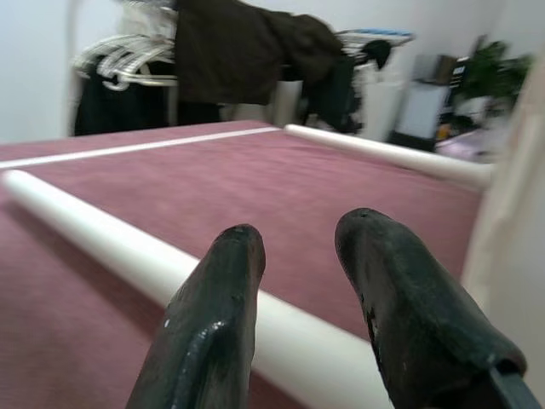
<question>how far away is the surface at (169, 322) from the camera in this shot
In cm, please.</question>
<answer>6.0 cm</answer>
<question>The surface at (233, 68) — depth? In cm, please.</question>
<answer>91.4 cm</answer>
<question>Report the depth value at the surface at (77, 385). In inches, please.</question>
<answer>7.7 in</answer>
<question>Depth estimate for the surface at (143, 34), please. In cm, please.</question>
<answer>91.3 cm</answer>
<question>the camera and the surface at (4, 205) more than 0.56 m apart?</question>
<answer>no</answer>
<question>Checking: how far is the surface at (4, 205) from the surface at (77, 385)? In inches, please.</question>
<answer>10.5 in</answer>
